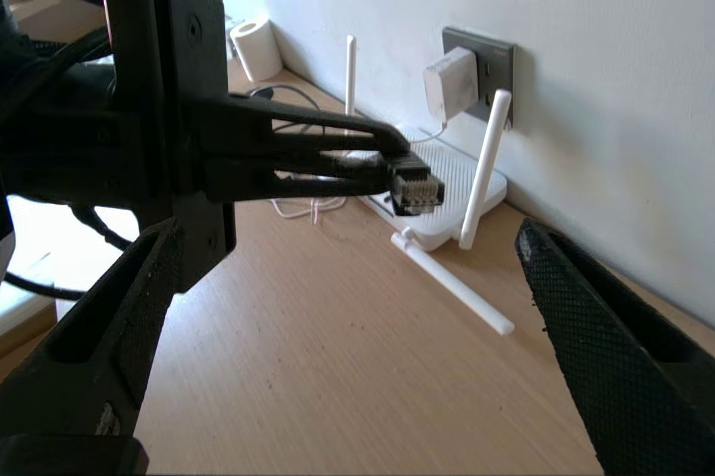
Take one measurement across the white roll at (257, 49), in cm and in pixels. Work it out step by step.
Physical size ≈ 7.8 cm
Edge pixels: (239, 55), (276, 44)
Size in pixels = sqrt((276 - 239)^2 + (55 - 44)^2) = 39 px
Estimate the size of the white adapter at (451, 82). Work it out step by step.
Physical size ≈ 5.8 cm
Edge pixels: (437, 60), (468, 108)
Size in pixels = sqrt((468 - 437)^2 + (108 - 60)^2) = 57 px
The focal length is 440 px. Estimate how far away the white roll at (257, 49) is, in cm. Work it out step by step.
Distance from the camera = focal length * physical size / size in pixels = 440 * 7.8 / 39 = 88.0 cm
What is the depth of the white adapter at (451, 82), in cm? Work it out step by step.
Distance from the camera = focal length * physical size / size in pixels = 440 * 5.8 / 57 = 44.8 cm
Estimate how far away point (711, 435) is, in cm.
6.0
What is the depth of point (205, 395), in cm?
45.1
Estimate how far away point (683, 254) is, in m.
0.342
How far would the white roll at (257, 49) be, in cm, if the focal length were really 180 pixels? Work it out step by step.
Distance from the camera = focal length * physical size / size in pixels = 180 * 7.8 / 39 = 36.0 cm
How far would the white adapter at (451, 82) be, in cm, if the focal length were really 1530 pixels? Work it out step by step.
Distance from the camera = focal length * physical size / size in pixels = 1530 * 5.8 / 57 = 155.7 cm
